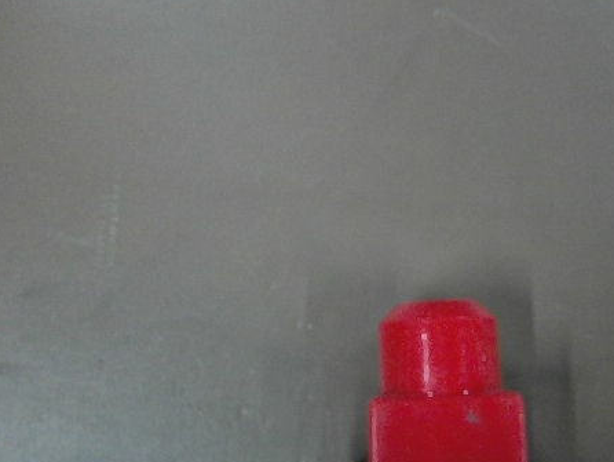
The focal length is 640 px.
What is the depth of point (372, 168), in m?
0.17
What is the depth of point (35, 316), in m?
0.16
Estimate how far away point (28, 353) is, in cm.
16.1
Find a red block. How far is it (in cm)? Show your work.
Position in the image: (448, 432)
Edge pixels: (371, 450), (525, 443)
Apparent size = √((525 − 371)² + (450 − 443)²) = 154 px
True size ≈ 3.1 cm
Distance from the camera = focal length × true size / apparent size = 640 × 3.1 / 154 = 12.9 cm
